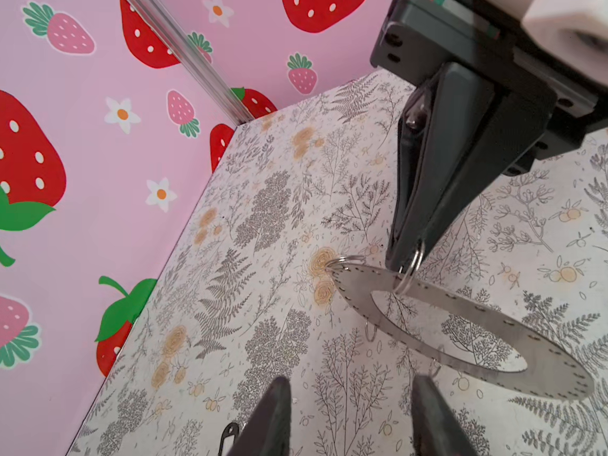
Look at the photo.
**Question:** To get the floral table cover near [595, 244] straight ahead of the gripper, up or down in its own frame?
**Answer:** down

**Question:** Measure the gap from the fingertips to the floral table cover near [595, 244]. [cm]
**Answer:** 29.1

